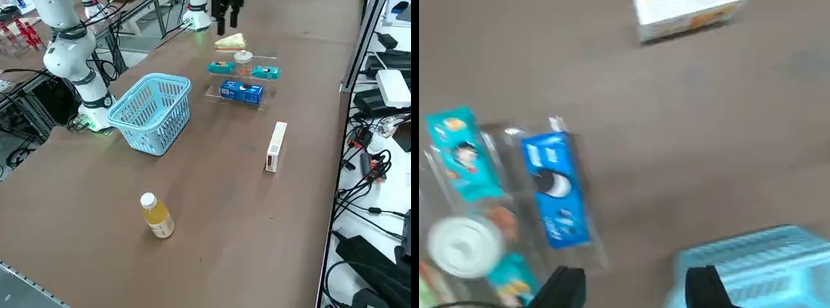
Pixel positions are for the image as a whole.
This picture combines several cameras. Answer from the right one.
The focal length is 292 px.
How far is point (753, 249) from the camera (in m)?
0.500
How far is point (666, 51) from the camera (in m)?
0.492
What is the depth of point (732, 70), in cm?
50.8
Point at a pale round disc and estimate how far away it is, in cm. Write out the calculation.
Position in the image: (464, 246)
Endpoints: (439, 220), (492, 269)
Apparent size = √((492 − 439)² + (269 − 220)²) = 72 px
Real size ≈ 8.6 cm
Distance from the camera = focal length × real size / apparent size = 292 × 8.6 / 72 = 34.9 cm
